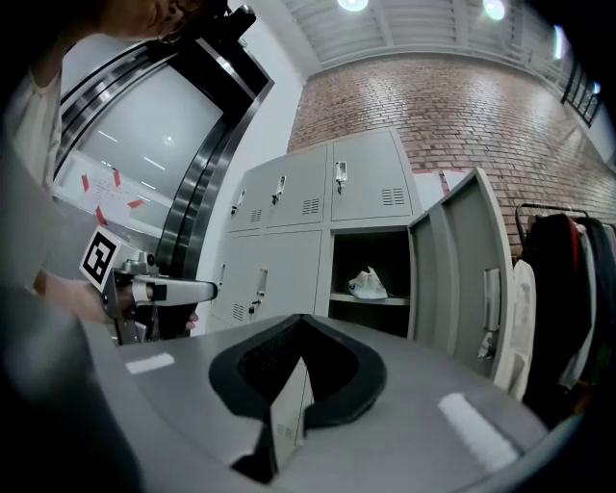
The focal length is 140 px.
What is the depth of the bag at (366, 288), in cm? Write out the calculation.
Physical size ≈ 8.7 cm
Opposite edges: (354, 296), (379, 281)
Size in pixels = √((379 − 354)² + (296 − 281)²) = 29 px
Depth = focal length × physical size / size in pixels = 140 × 8.7 / 29 = 42.0 cm
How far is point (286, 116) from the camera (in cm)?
133.3
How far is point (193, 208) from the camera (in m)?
0.683
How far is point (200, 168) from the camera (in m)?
0.772
